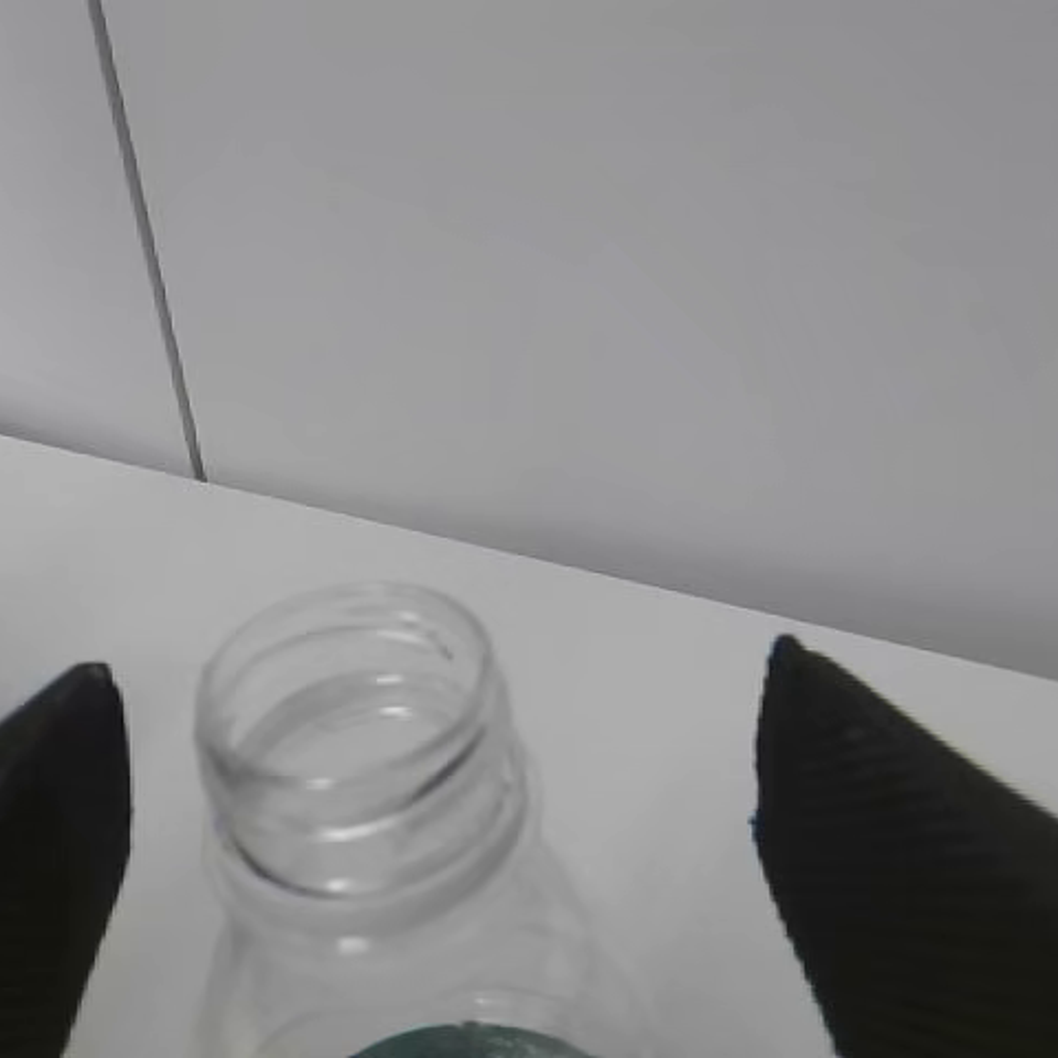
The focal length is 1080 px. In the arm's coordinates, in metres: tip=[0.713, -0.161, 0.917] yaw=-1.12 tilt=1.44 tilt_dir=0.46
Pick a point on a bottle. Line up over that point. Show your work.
Bottle: at (474, 946)
Where the gripper would land: below the picture
Error right in the picture ≈ -0.002 m
Error up in the picture ≈ 0.084 m
Picture right, in the arm's axes = (cos(yaw), sin(yaw)) = (cos(-1.12), sin(-1.12)) = (0.436, -0.900)
Picture up, in the arm's axes = (-sin(yaw), cos(yaw)) = (0.900, 0.436)
Move = error right · picture right + error up · picture up = -0.002 · (0.436, -0.900) + 0.084 · (0.900, 0.436) = (0.075, 0.038) m
Goal = tip + move = (0.713, -0.161) + (0.075, 0.038) = (0.788, -0.123) m
Distance to move = √(0.075² + 0.038²) = 0.084 m
Lined up already (within 0.02 m)? 0.084 ≥ 0.02, so no
